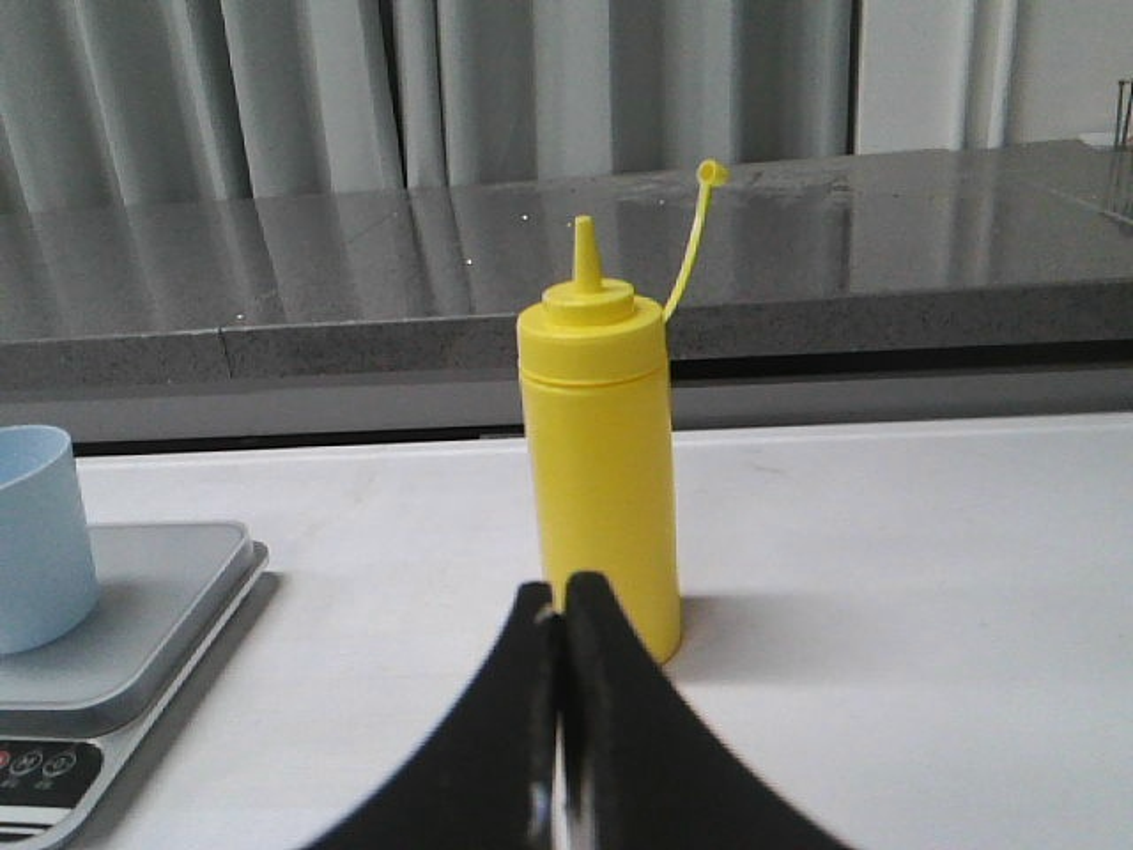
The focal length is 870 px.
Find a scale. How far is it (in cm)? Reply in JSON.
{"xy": [84, 695], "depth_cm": 37.5}
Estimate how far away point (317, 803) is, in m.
0.354
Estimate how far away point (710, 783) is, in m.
0.069
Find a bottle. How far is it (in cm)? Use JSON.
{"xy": [592, 340], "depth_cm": 34.1}
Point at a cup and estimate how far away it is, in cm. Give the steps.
Location: (48, 588)
Opposite edges: (48, 427), (48, 641)
Apparent size = 641 - 427 = 214 px
Actual size ≈ 10.1 cm
Depth = focal length × actual size / apparent size = 870 × 10.1 / 214 = 41.1 cm
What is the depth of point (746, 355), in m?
0.614
